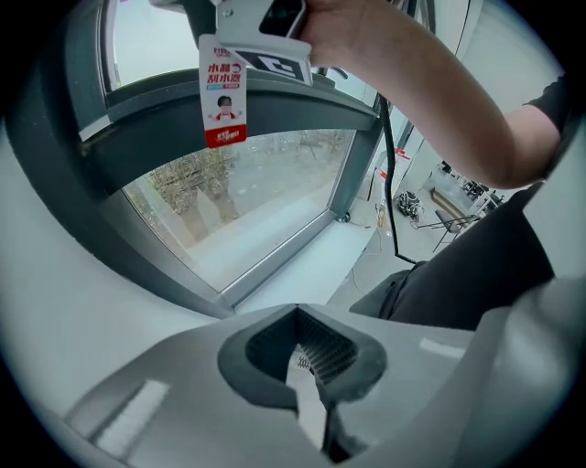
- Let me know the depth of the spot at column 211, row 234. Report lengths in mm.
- 378 mm
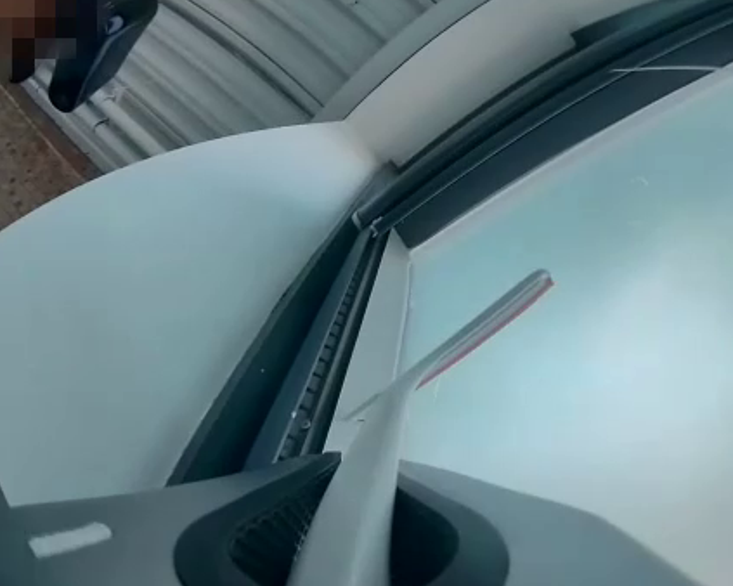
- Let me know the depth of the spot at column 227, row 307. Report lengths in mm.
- 253 mm
